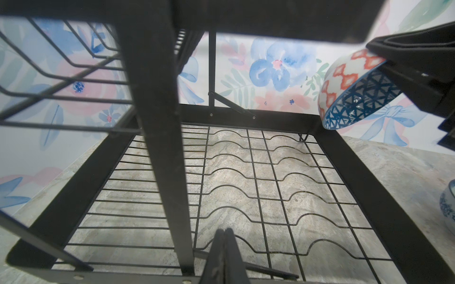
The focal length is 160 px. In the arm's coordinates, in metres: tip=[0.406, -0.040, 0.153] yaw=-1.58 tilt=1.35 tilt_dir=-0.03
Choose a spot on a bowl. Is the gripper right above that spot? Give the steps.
Bowl: at (354, 98)
Spot straight below the gripper: (222, 238)
Gap right in the image ~ 0.189 m
Gap up in the image ~ 0.175 m
Image right, in the arm's axes = (cos(yaw), sin(yaw)) = (cos(-1.58), sin(-1.58)) = (-0.009, -1.000)
Image up, in the arm's axes = (-sin(yaw), cos(yaw)) = (1.000, -0.009)
Move = gap right * image right + gap up * image up = 0.189 * (-0.009, -1.000) + 0.175 * (1.000, -0.009) = (0.173, -0.191) m
Goal = tip + move = (0.406, -0.040) + (0.173, -0.191) = (0.579, -0.231) m
Length of the move = sqrt(0.173**2 + (-0.191)**2) = 0.258 m
Lined up (within 0.02 m)? 0.258 >= 0.02, so no
